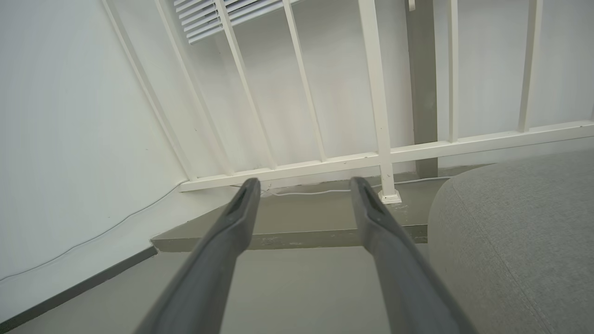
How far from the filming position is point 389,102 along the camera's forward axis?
2.922 ft

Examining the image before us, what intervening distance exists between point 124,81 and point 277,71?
56.7cm

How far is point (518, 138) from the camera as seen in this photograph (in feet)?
1.988

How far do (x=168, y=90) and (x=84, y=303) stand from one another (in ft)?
2.889

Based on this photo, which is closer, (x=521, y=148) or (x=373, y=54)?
(x=373, y=54)

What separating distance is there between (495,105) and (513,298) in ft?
2.685

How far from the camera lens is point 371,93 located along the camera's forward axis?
658 mm

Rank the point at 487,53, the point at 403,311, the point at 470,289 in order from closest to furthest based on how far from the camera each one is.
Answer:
1. the point at 403,311
2. the point at 470,289
3. the point at 487,53

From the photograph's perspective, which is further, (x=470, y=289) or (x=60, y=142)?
(x=60, y=142)

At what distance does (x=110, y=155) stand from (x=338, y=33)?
0.964 m

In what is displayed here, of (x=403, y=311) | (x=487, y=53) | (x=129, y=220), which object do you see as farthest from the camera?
(x=129, y=220)

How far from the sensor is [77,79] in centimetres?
73.3

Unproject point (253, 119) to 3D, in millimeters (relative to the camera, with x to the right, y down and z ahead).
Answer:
(-195, -217, 1029)

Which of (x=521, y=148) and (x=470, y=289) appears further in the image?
(x=521, y=148)

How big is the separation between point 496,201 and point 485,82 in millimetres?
673

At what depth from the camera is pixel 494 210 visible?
306 mm

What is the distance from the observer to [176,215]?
1013 mm

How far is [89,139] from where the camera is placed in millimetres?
789

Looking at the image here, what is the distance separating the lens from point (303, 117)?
0.989 meters

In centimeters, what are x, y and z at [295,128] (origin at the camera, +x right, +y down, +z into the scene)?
(-0.4, -17.3, 101.9)

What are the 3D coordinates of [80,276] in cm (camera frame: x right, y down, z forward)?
(-87.7, 44.2, 87.8)

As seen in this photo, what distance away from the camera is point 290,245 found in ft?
2.632

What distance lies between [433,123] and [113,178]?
1223mm
